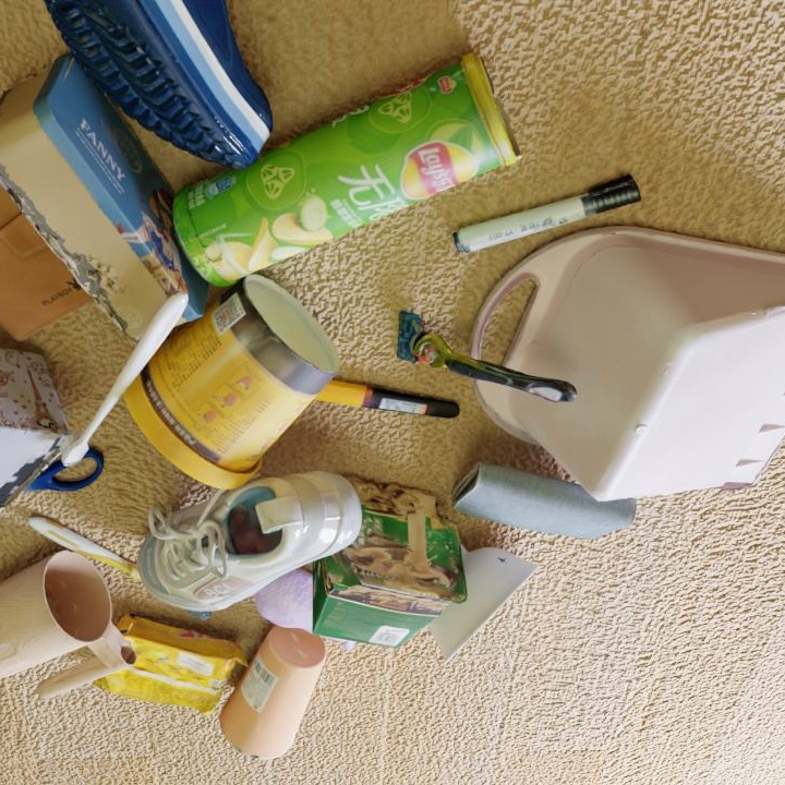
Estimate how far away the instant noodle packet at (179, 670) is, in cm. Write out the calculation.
Endpoints: (117, 627), (246, 661)
True span ≈ 12.7 cm
Apparent span = √((246 - 117)² + (661 - 627)²) = 133 px
Focal length ≈ 1000 px
Depth = focal length · true span / apparent span = 1000 · 12.7 / 133 = 95.5 cm
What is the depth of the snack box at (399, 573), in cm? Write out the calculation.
Endpoints: (392, 483), (392, 648)
True span ≈ 13.8 cm
Apparent span = 648 - 483 = 165 px
Depth = focal length · true span / apparent span = 1000 · 13.8 / 165 = 83.6 cm
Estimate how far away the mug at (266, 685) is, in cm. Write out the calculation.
Endpoints: (296, 628), (246, 754)
True span ≈ 13.0 cm
Apparent span = √((296 - 246)² + (754 - 628)²) = 136 px
Depth = focal length · true span / apparent span = 1000 · 13.0 / 136 = 95.6 cm
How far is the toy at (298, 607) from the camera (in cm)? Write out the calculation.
Endpoints: (302, 567), (349, 650)
True span ≈ 8.7 cm
Apparent span = √((349 - 302)² + (650 - 567)²) = 95 px
Depth = focal length · true span / apparent span = 1000 · 8.7 / 95 = 91.6 cm
